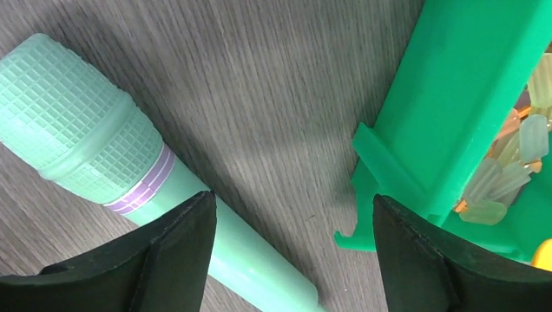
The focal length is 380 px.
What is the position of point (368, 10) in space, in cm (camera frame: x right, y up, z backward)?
(4.4, 6.8, -17.3)

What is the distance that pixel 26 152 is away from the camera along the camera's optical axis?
5.40 inches

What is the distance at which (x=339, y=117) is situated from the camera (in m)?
0.198

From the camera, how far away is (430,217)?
0.136 m

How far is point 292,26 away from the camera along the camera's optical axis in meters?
0.172

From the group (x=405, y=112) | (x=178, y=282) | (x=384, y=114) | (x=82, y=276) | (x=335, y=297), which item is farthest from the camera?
(x=335, y=297)

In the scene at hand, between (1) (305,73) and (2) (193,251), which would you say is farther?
(1) (305,73)

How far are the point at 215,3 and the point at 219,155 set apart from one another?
0.074m

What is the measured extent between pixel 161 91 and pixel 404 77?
0.380 ft

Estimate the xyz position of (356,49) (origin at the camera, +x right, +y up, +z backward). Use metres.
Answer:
(0.040, 0.052, -0.182)

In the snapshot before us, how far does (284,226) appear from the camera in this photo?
0.748ft

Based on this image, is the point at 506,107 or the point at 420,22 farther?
the point at 420,22

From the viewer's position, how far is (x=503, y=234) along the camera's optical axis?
0.215 metres

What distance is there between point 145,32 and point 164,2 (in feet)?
0.051

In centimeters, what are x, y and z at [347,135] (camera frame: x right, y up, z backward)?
(4.0, 1.1, -20.5)

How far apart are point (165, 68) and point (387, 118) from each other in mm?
109

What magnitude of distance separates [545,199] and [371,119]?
0.110m

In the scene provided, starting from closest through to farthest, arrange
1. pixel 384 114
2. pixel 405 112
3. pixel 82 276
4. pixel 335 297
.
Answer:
pixel 82 276 → pixel 405 112 → pixel 384 114 → pixel 335 297

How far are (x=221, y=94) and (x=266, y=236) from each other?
0.094m

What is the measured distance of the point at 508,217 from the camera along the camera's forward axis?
222 mm

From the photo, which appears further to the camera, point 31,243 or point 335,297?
point 335,297

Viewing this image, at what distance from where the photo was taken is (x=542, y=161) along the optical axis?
0.205 m

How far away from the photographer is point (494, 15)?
121 millimetres
